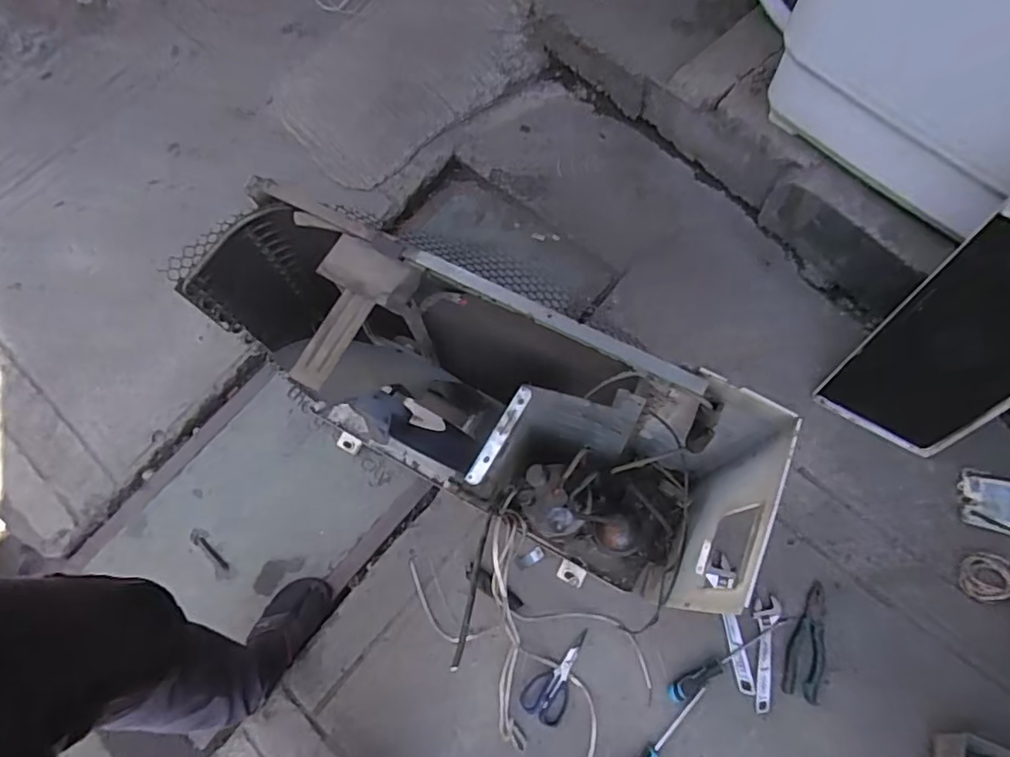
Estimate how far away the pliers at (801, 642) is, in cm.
104.9
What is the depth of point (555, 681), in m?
1.058
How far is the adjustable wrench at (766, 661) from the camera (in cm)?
105.6
